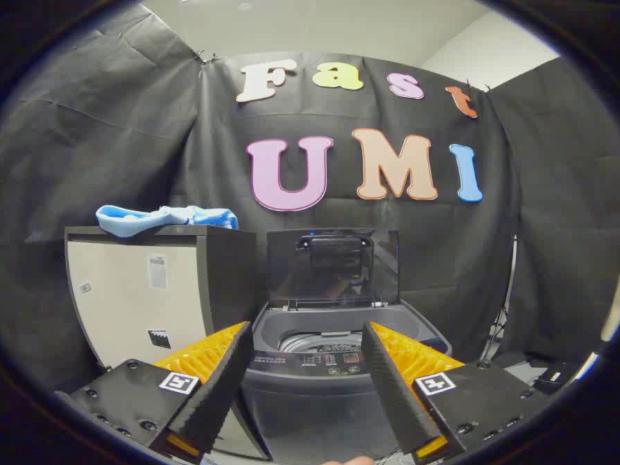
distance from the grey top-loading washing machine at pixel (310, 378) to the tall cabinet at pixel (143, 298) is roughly 28.6 centimeters
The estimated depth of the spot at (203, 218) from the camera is 38.0 centimeters.
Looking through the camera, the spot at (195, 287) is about 27.5 centimeters away.
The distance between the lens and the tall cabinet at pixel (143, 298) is 26.8 centimeters.
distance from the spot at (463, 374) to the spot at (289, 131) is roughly 86.2 centimeters
